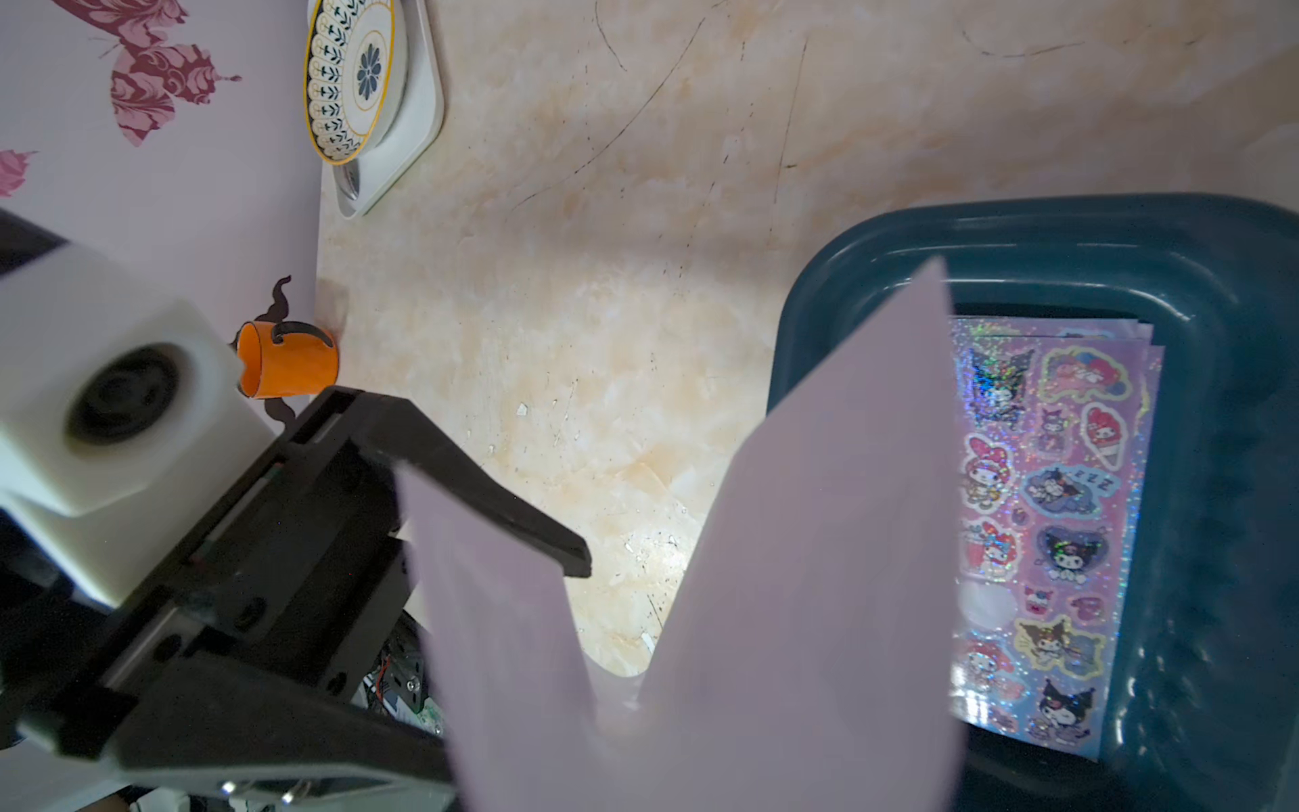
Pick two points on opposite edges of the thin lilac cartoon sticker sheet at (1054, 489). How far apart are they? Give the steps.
True span ~ 17.6 cm
Endpoints: (1051, 748), (1057, 319)
Apparent span = sqrt((1057 - 1051)**2 + (748 - 319)**2) = 429 px
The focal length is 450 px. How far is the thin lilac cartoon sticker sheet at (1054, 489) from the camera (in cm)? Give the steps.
Depth = focal length * true span / apparent span = 450 * 17.6 / 429 = 18.5 cm
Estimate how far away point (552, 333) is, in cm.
37.8
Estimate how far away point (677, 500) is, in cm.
31.6
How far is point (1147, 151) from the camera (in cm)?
18.5
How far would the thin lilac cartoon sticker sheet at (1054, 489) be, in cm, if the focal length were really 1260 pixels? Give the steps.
Depth = focal length * true span / apparent span = 1260 * 17.6 / 429 = 51.7 cm
